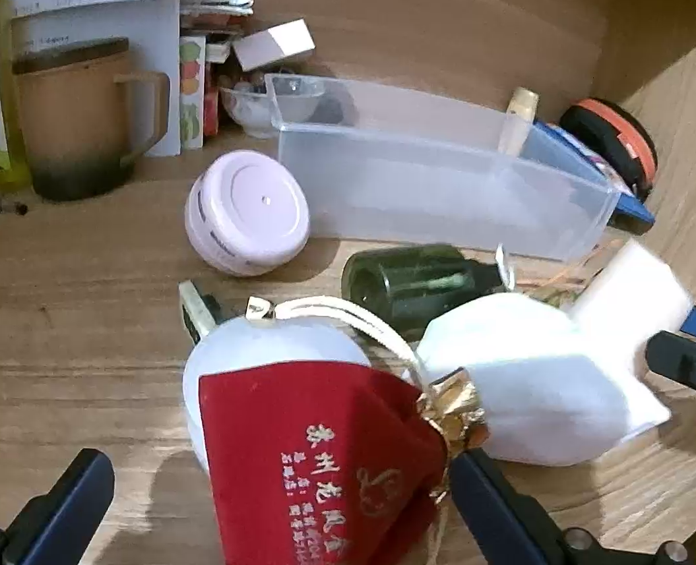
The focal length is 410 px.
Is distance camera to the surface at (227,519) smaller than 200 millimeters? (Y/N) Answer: Y.
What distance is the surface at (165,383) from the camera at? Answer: Approx. 147 millimeters.
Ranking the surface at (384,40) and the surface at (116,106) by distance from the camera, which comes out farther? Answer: The surface at (384,40).
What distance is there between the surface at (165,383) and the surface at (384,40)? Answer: Approx. 441 millimeters.
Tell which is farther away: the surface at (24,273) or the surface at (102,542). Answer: The surface at (24,273).
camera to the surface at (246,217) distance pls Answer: Approx. 179 millimeters.
